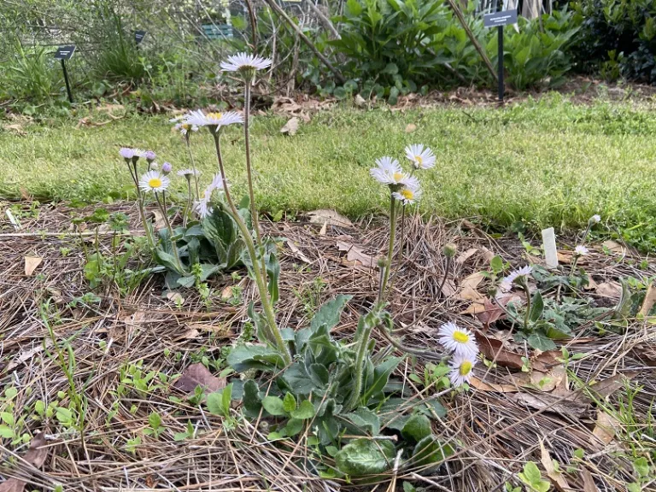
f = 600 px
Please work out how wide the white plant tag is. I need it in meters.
0.015 metres
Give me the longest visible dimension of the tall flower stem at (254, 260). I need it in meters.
0.234 metres
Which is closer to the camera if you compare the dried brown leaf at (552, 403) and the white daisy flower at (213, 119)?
the white daisy flower
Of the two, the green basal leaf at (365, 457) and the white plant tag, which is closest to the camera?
the green basal leaf
